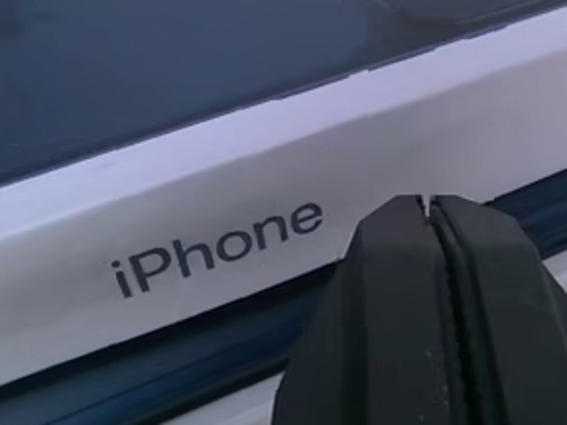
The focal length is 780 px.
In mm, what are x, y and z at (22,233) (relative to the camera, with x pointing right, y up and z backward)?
(-29, -2, -91)

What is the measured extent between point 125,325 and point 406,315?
4.8 centimetres

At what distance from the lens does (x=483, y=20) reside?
0.107m

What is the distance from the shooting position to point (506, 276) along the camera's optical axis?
7.0 cm

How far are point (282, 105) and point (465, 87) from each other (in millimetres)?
24

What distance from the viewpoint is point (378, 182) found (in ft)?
0.341

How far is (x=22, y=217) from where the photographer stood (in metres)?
0.092

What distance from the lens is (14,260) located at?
9.2 cm

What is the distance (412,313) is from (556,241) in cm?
5.8

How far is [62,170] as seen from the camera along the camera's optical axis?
96 mm

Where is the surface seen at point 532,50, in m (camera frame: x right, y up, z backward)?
(0.034, 0.022, -0.102)

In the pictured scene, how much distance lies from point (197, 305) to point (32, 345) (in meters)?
0.021

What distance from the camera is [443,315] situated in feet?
0.226

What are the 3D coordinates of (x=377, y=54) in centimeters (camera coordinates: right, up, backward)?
(1.3, 2.2, -10.5)

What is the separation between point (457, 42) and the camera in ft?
0.343

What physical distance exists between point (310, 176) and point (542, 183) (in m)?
0.042

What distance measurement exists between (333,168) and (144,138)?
2.4cm

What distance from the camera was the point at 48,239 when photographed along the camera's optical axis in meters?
0.092
